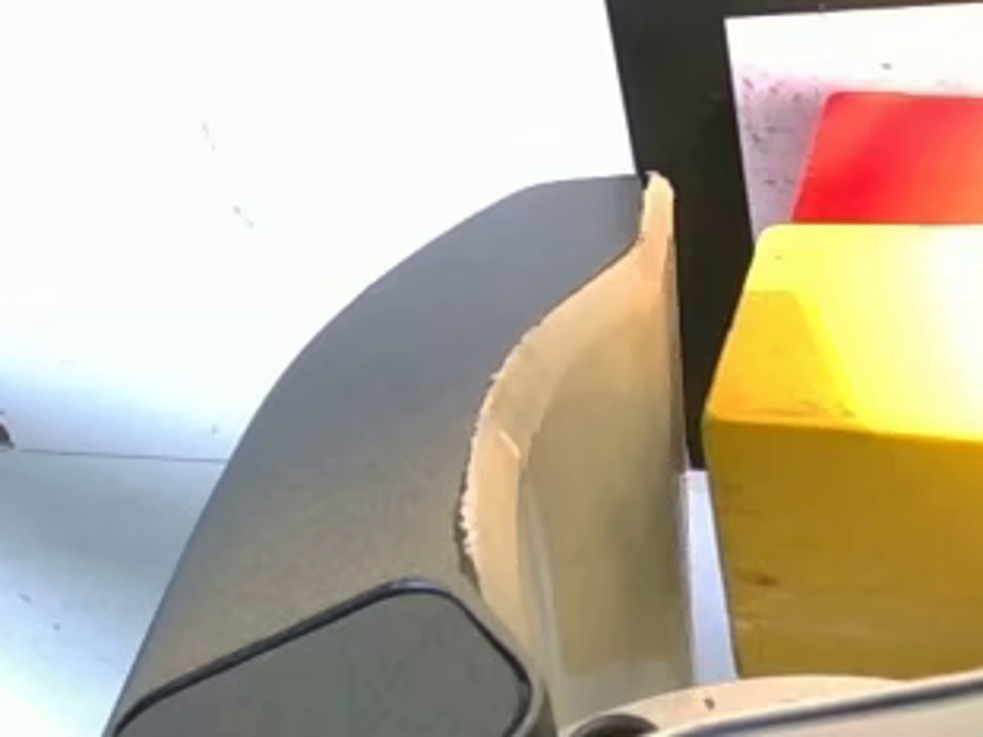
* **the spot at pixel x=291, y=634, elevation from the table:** 13 cm
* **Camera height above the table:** 17 cm
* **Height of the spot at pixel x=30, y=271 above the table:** 0 cm
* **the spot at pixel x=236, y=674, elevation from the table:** 13 cm
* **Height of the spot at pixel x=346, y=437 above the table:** 11 cm
